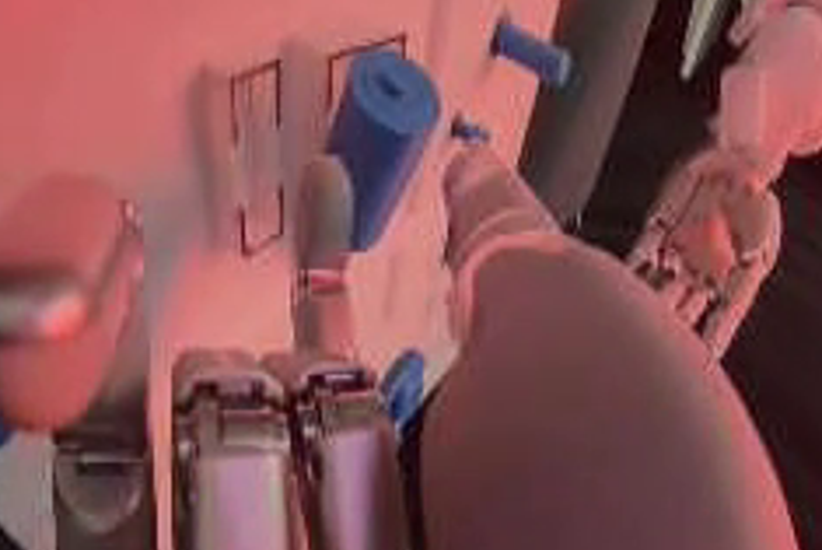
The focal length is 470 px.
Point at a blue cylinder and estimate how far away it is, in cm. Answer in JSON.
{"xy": [379, 134], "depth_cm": 14.7}
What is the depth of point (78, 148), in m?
0.105
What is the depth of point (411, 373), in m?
0.359
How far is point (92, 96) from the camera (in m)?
0.103
